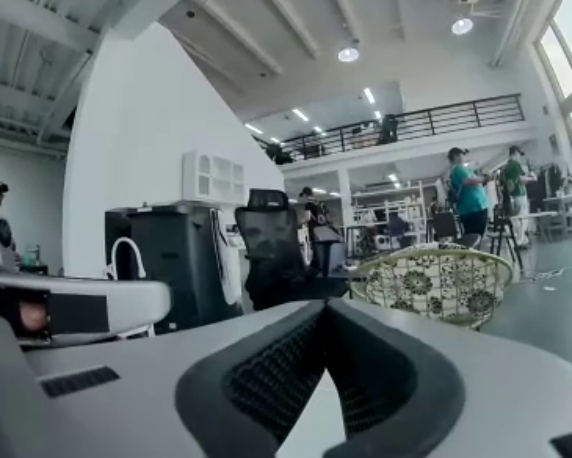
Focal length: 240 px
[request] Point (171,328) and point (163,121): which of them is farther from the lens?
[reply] point (163,121)
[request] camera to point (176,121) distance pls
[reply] around 286cm
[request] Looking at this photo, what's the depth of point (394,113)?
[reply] around 525cm
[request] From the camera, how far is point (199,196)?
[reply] around 294cm
